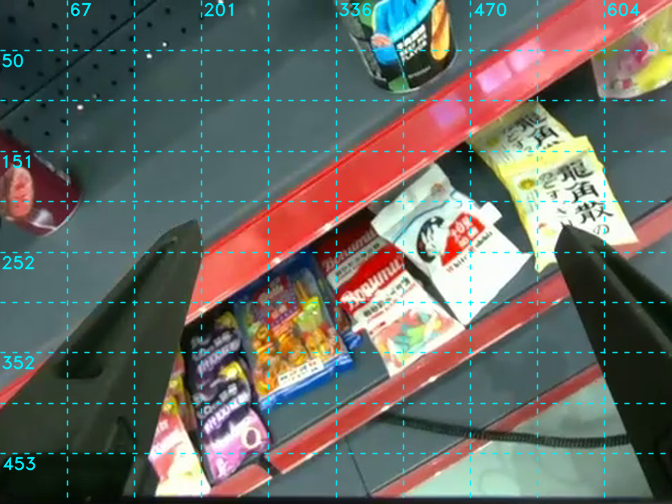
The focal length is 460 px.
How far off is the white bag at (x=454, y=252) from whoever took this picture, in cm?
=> 67.6
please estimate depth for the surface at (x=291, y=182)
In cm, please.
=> 32.9
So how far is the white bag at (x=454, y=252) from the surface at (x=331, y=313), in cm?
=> 21.3
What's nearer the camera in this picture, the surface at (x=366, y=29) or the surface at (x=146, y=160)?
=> surface at (x=366, y=29)
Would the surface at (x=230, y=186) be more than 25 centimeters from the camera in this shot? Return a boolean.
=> true
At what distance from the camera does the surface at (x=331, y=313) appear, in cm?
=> 73.3
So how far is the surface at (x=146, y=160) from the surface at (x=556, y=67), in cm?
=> 35.4
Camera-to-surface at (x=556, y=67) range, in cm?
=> 32.4
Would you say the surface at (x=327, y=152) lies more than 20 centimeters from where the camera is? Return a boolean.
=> true
